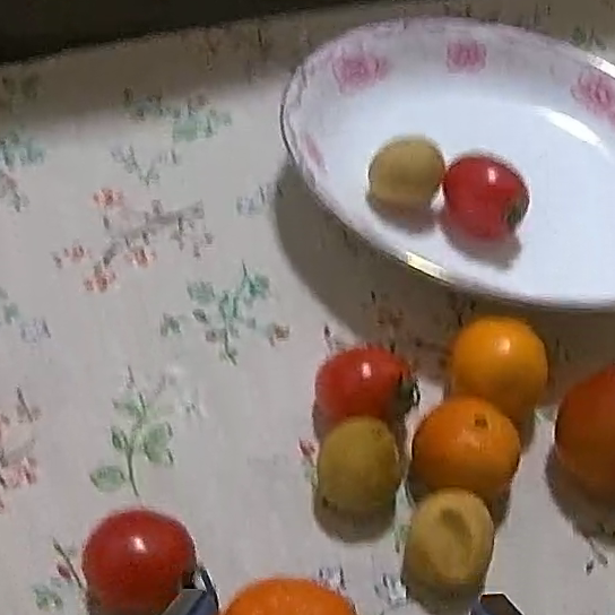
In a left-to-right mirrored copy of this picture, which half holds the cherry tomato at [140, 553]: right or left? right
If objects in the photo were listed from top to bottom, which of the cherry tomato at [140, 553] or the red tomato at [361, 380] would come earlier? the red tomato
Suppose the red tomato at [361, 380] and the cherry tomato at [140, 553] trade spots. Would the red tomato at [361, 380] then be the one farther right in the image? no
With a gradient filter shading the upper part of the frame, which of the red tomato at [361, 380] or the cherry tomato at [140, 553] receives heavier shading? the red tomato
